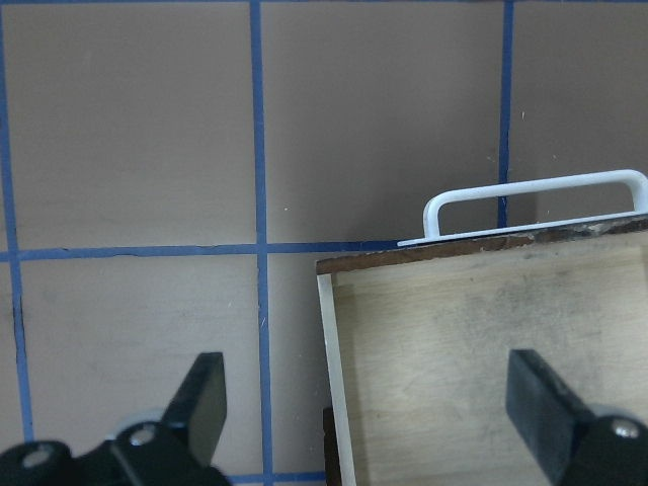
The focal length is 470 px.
**Question:** does the handle near <633, 179> fall within 20 inches of gripper tips
**Answer:** Yes

